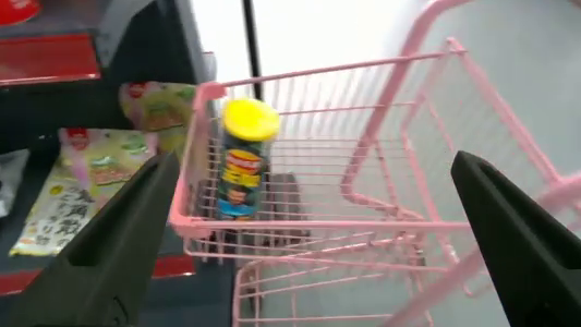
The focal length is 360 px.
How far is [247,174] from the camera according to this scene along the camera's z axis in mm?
456

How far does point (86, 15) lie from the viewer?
35.3 centimetres

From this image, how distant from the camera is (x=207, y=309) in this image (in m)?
0.963

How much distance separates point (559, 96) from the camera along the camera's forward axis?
1.976 meters

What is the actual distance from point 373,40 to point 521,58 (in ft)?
2.992

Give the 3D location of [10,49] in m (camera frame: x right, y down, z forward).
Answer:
(-0.263, -0.107, 0.333)

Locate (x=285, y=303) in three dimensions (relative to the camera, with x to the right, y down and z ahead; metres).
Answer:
(-0.019, 0.428, 1.073)

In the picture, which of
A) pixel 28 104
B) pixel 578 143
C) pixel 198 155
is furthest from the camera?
pixel 578 143

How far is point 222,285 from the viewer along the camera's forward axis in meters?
1.004

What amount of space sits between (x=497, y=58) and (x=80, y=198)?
7.837ft

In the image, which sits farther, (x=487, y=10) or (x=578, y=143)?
(x=487, y=10)

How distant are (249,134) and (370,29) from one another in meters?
2.168

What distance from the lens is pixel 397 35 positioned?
229.2 centimetres

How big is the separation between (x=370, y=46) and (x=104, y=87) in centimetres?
183.6

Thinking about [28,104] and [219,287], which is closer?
[28,104]

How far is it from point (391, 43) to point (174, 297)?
1944 millimetres

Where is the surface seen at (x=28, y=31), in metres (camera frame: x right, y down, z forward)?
(-0.245, -0.124, 0.333)

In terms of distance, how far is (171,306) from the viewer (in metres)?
0.966

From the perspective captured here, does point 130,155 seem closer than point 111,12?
No

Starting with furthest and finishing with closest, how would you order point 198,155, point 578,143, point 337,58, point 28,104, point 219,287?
point 337,58 > point 578,143 > point 219,287 > point 28,104 > point 198,155

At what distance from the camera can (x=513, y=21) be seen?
8.313ft

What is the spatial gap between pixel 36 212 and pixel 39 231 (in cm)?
5.0

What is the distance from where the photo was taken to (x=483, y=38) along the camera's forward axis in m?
2.372
